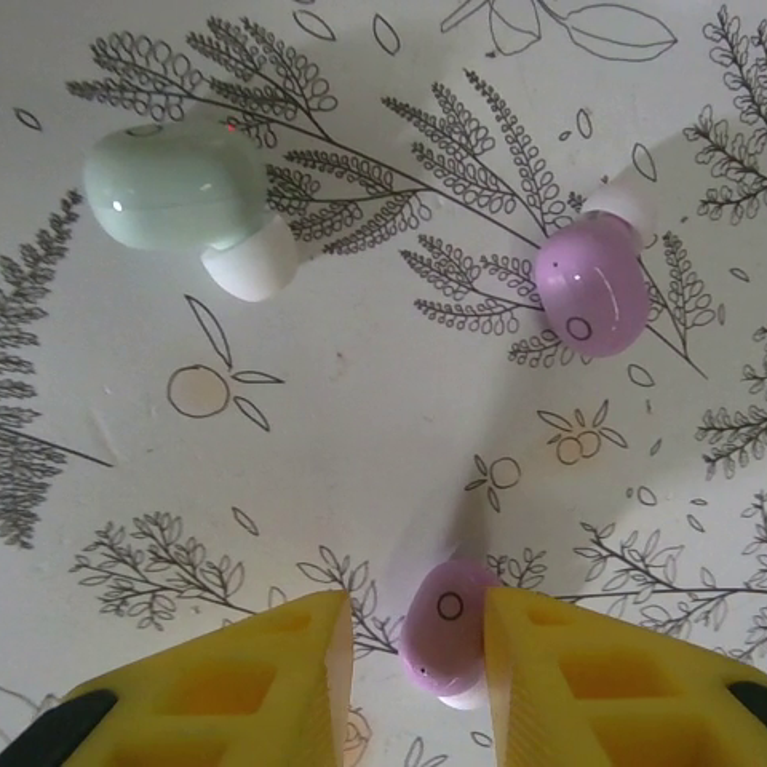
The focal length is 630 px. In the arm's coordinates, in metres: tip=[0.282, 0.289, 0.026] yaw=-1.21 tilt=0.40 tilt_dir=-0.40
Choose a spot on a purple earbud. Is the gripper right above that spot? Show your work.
Purple earbud: pixel (445, 627)
Going straight down, the gripper lands at: (409, 602)
Error right in the picture ≈ 0.005 m
Error up in the picture ≈ -0.004 m
Picture right, in the arm's axes = (cos(yaw), sin(yaw)) = (cos(-1.21), sin(-1.21)) = (0.353, -0.936)
Picture up, in the arm's axes = (-sin(yaw), cos(yaw)) = (0.936, 0.353)
Move = error right × picture right + error up × picture up = 0.005 × (0.353, -0.936) + (-0.004) × (0.936, 0.353) = (-0.002, -0.006) m
New position = tip + move = (0.282, 0.289) + (-0.002, -0.006) = (0.280, 0.283) m
Distance to move = √((-0.002)² + (-0.006)²) = 0.006 m
Lined up (within 0.02 m)? 0.006 < 0.02, so yes
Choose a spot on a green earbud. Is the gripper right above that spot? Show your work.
Green earbud: pixel (166, 189)
Going straight down, the gripper lands at: (409, 602)
Error right in the picture ≈ -0.031 m
Error up in the picture ≈ 0.061 m
Picture right, in the arm's axes = (cos(yaw), sin(yaw)) = (cos(-1.21), sin(-1.21)) = (0.353, -0.936)
Picture up, in the arm's axes = (-sin(yaw), cos(yaw)) = (0.936, 0.353)
Move = error right × picture right + error up × picture up = -0.031 × (0.353, -0.936) + 0.061 × (0.936, 0.353) = (0.046, 0.051) m
New position = tip + move = (0.282, 0.289) + (0.046, 0.051) = (0.328, 0.340) m
Distance to move = √(0.046² + 0.051²) = 0.069 m
Lined up (within 0.02 m)? 0.069 ≥ 0.02, so no
